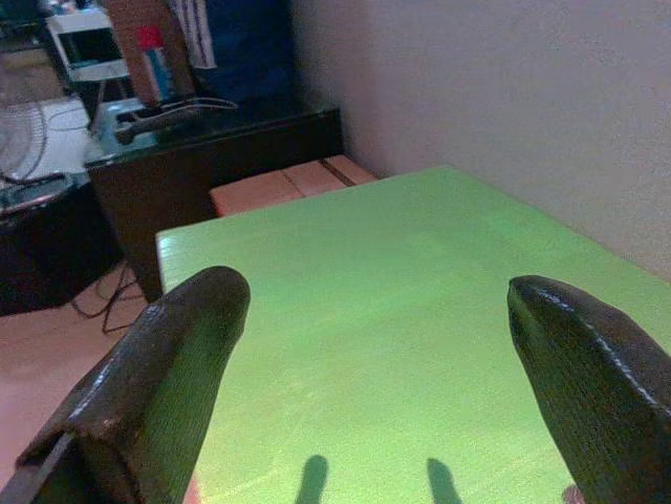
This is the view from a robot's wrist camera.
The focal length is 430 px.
Q: Is point (155, 61) or point (257, 188) the nearer one? Answer in a sentence.
A: When point (155, 61) and point (257, 188) are compared by distance to the camera, the closer is point (257, 188).
Q: Range to point (121, 129)? Tell me briefly.
A: Point (121, 129) has a depth from the camera of 88.1 cm.
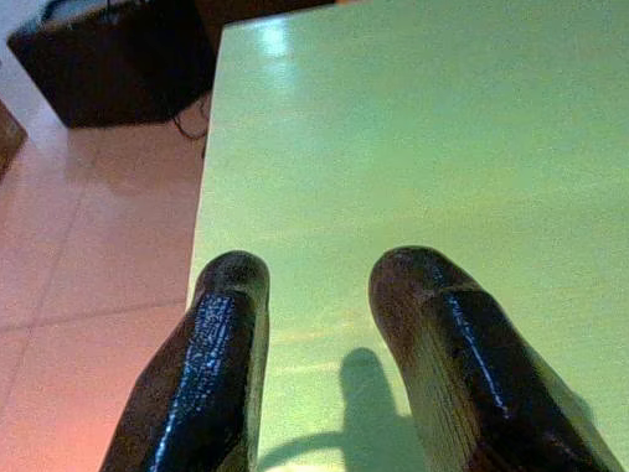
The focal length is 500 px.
Q: Is point (331, 257) or point (493, 31) the nearer one? Answer in a sentence.
A: When point (331, 257) and point (493, 31) are compared by distance to the camera, the closer is point (331, 257).
Q: Range to point (386, 390)? Tell me briefly.
A: Point (386, 390) has a depth from the camera of 19.2 cm.
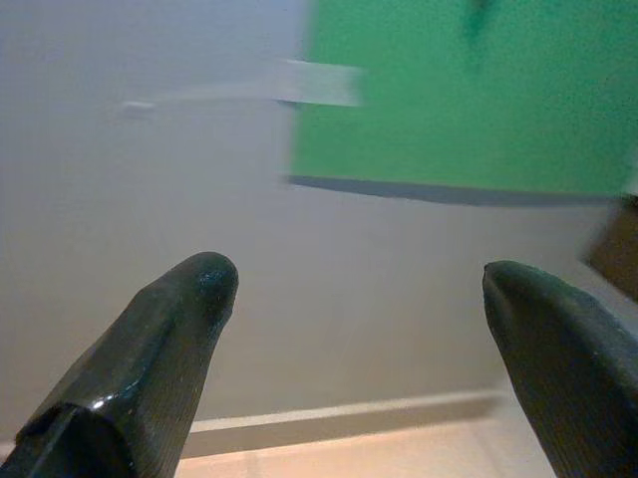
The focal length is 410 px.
Q: Is point (228, 52) or point (575, 456) the nearer one? Answer in a sentence.
A: When point (228, 52) and point (575, 456) are compared by distance to the camera, the closer is point (575, 456).
Q: Range to point (506, 43)? Tell me briefly.
A: Point (506, 43) has a depth from the camera of 48.5 cm.
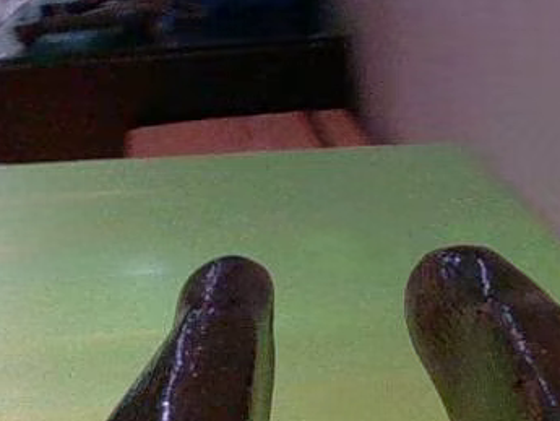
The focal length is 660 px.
Q: Is point (520, 207) or point (163, 407) the nearer one? Answer in a sentence.
A: When point (520, 207) and point (163, 407) are compared by distance to the camera, the closer is point (163, 407).
Q: Range to point (432, 335)? Tell me briefly.
A: Point (432, 335) has a depth from the camera of 9.4 cm.
